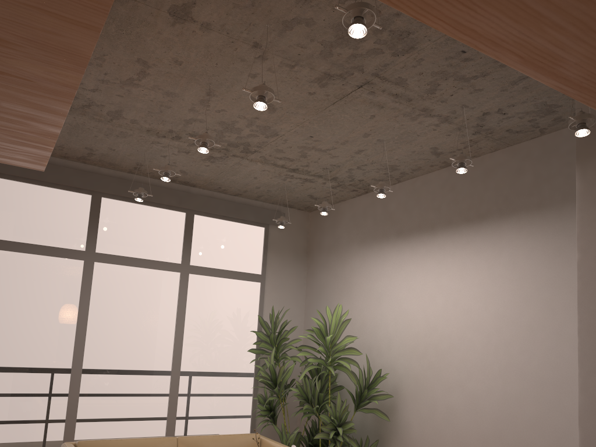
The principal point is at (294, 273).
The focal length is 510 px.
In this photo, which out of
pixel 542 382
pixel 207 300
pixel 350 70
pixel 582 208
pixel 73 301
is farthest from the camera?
pixel 207 300

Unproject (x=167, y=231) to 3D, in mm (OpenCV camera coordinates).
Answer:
(-1410, -469, 5733)

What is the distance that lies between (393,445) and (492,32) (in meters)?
4.04

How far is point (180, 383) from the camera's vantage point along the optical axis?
5.67 meters

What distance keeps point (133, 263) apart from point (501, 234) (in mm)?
3660

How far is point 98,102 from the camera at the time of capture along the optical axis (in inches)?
152

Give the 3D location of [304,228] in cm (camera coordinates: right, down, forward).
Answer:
(13, -58, 668)

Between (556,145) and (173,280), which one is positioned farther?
(173,280)

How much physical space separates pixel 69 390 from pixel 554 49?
494 centimetres

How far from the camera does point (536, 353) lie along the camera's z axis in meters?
3.78

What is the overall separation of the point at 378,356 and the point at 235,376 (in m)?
1.76

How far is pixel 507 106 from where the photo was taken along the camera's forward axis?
11.5ft

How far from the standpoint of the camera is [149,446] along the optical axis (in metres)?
4.24

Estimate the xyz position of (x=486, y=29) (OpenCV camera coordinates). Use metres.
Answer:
(0.65, -0.82, 1.72)

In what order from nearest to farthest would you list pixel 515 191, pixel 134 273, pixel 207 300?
1. pixel 515 191
2. pixel 134 273
3. pixel 207 300

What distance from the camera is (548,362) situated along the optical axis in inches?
145

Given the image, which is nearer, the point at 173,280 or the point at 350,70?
the point at 350,70

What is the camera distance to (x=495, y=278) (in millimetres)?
4166

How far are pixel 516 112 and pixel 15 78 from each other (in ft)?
10.2

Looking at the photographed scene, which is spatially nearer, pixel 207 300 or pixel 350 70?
pixel 350 70

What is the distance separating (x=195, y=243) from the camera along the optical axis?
5.89 meters

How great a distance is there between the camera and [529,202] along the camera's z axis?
3978mm

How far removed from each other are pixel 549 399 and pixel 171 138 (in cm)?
365
